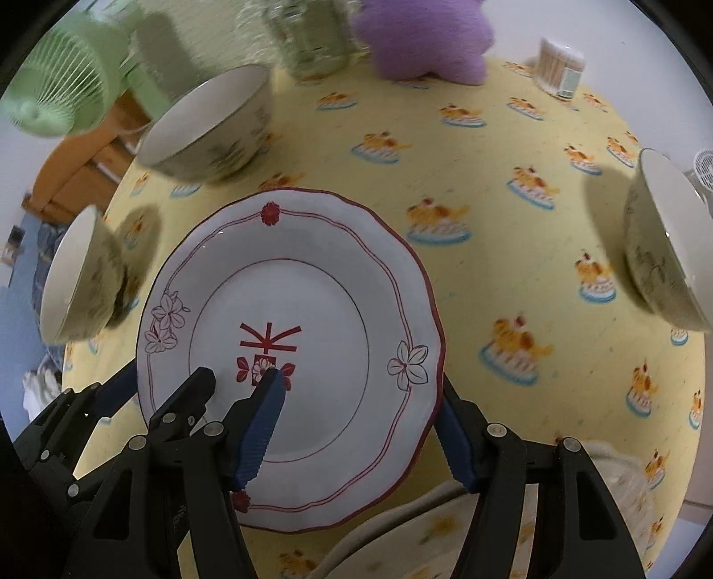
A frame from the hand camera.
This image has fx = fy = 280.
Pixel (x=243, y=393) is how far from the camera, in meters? Estimated at 0.125 m.
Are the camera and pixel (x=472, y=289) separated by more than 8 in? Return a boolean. false
